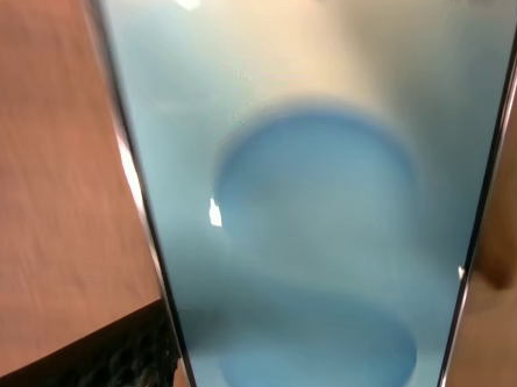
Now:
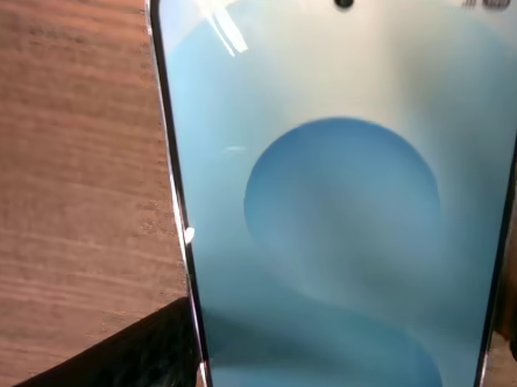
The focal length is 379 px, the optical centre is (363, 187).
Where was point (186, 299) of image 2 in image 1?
on the gripper
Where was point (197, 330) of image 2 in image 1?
on the gripper
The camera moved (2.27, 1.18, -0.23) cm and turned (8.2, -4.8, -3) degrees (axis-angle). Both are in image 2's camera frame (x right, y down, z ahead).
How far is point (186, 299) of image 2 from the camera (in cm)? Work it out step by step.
Match in image 1: it moves with the camera, so can't triangulate
Depth ≈ 9.1 cm
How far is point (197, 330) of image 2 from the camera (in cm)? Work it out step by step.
Match in image 1: it moves with the camera, so can't triangulate
Depth ≈ 9.1 cm
